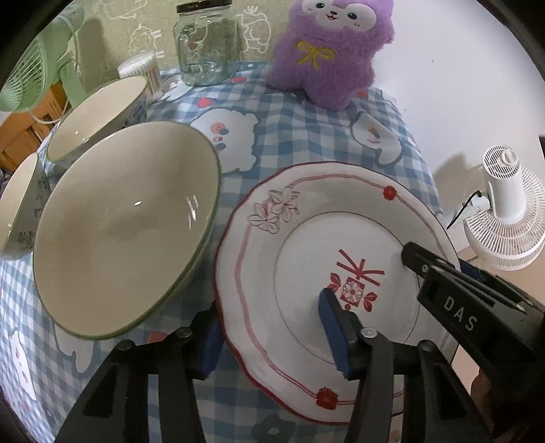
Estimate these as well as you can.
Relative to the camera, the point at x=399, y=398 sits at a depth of 8.0 centimeters.
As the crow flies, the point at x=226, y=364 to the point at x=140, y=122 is 21.1 centimeters.
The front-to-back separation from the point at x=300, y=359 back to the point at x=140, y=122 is 4.1 centimeters.
